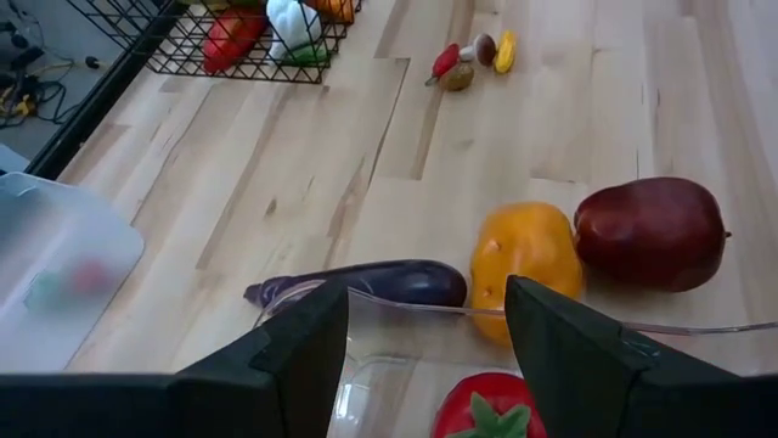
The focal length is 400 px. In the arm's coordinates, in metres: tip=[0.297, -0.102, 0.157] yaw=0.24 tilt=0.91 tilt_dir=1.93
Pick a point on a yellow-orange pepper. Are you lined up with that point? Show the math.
Yellow-orange pepper: at (525, 248)
Where the gripper would land if lowered straight down: (447, 389)
Gap right in the image: about 0.049 m
Gap up in the image: about 0.063 m
Image right, in the arm's axes = (cos(yaw), sin(yaw)) = (cos(0.24), sin(0.24)) = (0.971, 0.238)
Image up, in the arm's axes = (-sin(yaw), cos(yaw)) = (-0.238, 0.971)
Move = gap right * image right + gap up * image up = 0.049 * (0.971, 0.238) + 0.063 * (-0.238, 0.971) = (0.033, 0.073) m
New position = tip + move = (0.297, -0.102) + (0.033, 0.073) = (0.330, -0.029) m
Length of the move = sqrt(0.033^2 + 0.073^2) = 0.080 m
Lined up (within 0.02 m)? 0.080 >= 0.02, so no
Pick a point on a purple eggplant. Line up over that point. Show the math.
Purple eggplant: at (411, 281)
Where the gripper would land if lowered straight down: (447, 389)
Gap right in the image: about -0.018 m
Gap up in the image: about 0.060 m
Image right, in the arm's axes = (cos(yaw), sin(yaw)) = (cos(0.24), sin(0.24)) = (0.971, 0.238)
Image up, in the arm's axes = (-sin(yaw), cos(yaw)) = (-0.238, 0.971)
Move = gap right * image right + gap up * image up = -0.018 * (0.971, 0.238) + 0.060 * (-0.238, 0.971) = (-0.032, 0.054) m
New position = tip + move = (0.297, -0.102) + (-0.032, 0.054) = (0.265, -0.048) m
Length of the move = sqrt((-0.032)^2 + 0.054^2) = 0.063 m
Lined up already (within 0.02 m)? 0.063 >= 0.02, so no
